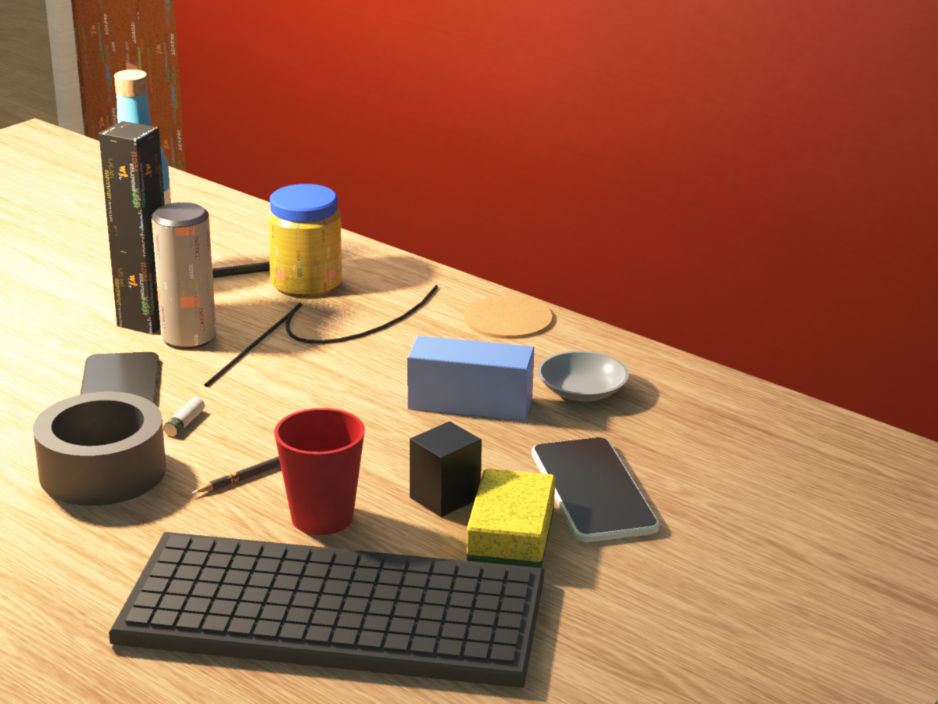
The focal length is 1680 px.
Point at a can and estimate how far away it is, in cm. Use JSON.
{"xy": [184, 274], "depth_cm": 157.8}
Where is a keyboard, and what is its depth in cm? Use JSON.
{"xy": [334, 608], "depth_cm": 122.7}
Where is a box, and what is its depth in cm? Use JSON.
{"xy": [133, 220], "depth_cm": 159.0}
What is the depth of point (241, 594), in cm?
124.6
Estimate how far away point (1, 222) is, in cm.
187.9
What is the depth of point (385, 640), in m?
1.20
